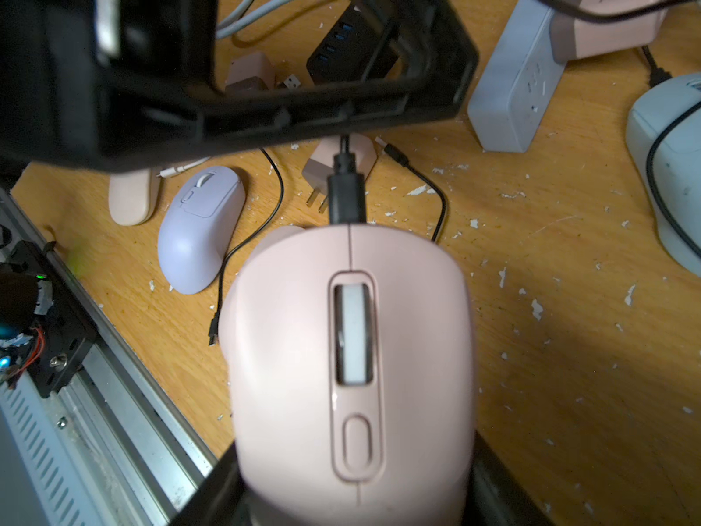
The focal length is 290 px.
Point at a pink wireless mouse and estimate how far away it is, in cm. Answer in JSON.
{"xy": [346, 327], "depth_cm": 6.2}
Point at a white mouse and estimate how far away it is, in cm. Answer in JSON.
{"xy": [203, 214], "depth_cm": 23.9}
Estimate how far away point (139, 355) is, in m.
0.264
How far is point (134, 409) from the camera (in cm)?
24.7
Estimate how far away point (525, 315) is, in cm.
17.2
